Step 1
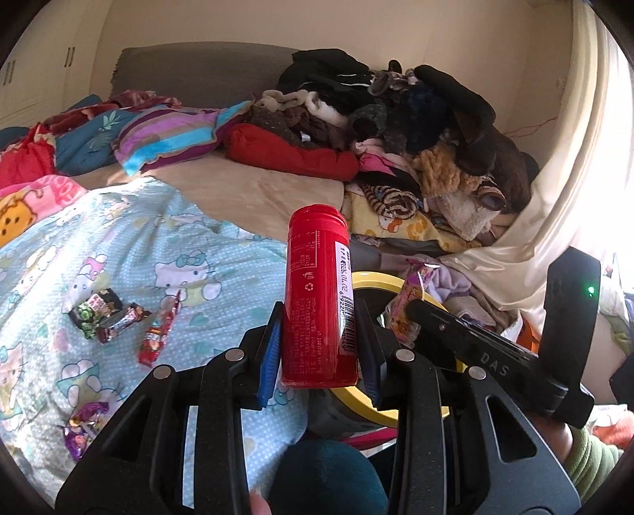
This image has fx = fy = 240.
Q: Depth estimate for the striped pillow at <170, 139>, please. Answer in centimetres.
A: 59.5 centimeters.
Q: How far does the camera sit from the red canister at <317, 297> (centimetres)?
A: 10.5 centimeters.
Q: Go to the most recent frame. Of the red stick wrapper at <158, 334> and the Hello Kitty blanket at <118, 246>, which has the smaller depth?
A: The red stick wrapper.
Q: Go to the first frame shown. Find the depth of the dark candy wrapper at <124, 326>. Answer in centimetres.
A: 21.4 centimeters.
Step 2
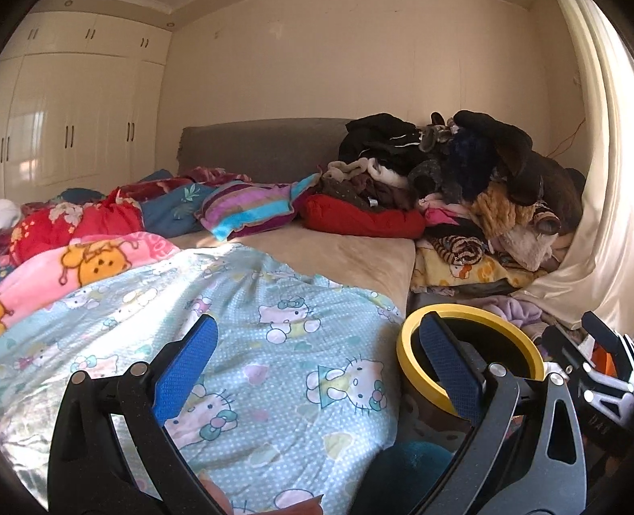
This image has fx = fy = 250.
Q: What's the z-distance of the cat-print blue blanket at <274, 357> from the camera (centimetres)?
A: 32.1 centimeters.
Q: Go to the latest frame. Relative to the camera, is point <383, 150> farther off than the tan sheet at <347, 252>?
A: Yes.
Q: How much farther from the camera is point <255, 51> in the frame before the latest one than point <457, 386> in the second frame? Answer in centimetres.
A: 105.8 centimeters.
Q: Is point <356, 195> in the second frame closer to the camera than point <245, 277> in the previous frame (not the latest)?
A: No.
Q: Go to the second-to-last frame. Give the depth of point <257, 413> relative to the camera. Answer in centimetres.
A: 20.9 centimeters.
